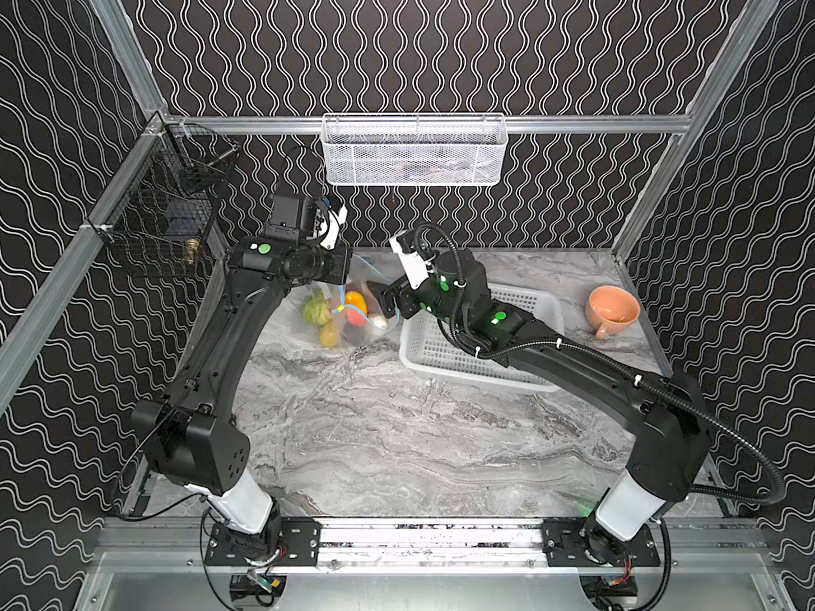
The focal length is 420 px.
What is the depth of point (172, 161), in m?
0.96
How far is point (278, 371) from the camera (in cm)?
98.1
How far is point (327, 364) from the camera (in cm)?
99.6
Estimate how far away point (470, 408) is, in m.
0.93
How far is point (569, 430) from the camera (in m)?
0.89
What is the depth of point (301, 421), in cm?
90.9
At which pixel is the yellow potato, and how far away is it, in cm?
(332, 334), 96.6 cm
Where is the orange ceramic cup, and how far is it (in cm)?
(609, 309), 106.5 cm
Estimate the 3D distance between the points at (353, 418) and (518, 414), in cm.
36.4
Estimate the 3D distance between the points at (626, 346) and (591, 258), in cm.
29.8
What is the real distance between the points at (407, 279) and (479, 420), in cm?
41.3
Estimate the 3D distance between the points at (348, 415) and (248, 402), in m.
0.23
